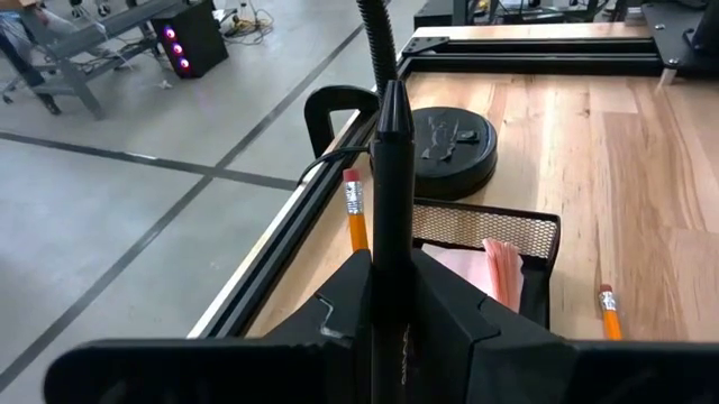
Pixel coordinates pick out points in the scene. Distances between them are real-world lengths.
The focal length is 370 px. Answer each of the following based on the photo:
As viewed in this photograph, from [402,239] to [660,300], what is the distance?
0.24 meters

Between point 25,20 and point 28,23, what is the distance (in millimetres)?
18

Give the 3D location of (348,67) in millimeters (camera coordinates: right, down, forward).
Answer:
(-101, -1062, 2805)

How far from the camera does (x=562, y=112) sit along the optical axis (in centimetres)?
40.8

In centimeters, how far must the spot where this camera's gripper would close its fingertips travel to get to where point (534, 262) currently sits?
18.6

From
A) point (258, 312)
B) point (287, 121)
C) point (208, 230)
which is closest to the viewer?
point (258, 312)

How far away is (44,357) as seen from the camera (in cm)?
132.0

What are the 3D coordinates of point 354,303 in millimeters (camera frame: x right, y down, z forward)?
(-1, 19, 71)

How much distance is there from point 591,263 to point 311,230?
226 mm

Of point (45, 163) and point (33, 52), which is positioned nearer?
point (45, 163)

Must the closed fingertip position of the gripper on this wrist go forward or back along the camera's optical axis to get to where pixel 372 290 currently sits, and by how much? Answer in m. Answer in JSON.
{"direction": "back", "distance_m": 0.017}

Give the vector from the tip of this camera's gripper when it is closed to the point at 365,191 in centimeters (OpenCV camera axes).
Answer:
(-0.6, -3.3, 25.3)

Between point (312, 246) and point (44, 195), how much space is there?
2613 millimetres

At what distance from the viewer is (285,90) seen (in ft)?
8.83

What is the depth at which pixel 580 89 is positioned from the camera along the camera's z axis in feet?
1.43

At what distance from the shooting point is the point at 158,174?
2119 mm

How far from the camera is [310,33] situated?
3.52 metres

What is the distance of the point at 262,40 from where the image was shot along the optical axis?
11.719 ft

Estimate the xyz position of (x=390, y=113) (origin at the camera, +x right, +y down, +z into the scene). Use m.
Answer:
(0.007, -0.023, 0.090)

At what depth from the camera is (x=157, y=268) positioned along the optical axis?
1.56 meters

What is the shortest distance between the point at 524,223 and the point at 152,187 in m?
2.21

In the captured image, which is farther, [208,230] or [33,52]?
[33,52]

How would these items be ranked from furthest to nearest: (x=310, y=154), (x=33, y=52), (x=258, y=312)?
(x=33, y=52) > (x=310, y=154) > (x=258, y=312)

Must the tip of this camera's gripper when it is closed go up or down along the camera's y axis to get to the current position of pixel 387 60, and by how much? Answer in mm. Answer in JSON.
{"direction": "up", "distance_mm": 144}

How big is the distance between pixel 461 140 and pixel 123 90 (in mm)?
3730

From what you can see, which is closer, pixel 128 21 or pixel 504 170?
pixel 504 170

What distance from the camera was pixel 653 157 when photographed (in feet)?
1.09
